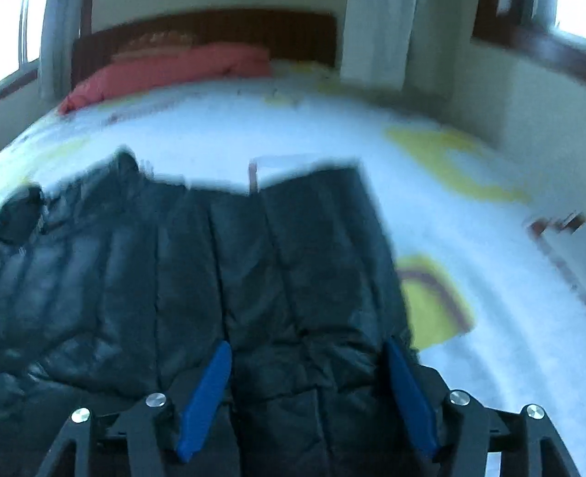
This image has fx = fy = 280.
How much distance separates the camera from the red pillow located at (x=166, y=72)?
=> Somewhere near 85.1 cm.
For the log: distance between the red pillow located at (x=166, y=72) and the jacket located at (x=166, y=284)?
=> Somewhere around 105.6 cm.
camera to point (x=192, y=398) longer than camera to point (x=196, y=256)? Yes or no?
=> no
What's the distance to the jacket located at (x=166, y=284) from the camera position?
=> It's 13.6 cm away.
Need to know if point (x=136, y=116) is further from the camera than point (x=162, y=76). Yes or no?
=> no
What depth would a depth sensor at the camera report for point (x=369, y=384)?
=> 10.0 cm.
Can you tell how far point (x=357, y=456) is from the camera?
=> I'd say 7.7 cm.
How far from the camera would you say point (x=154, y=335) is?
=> It's roughly 11.6 cm from the lens.
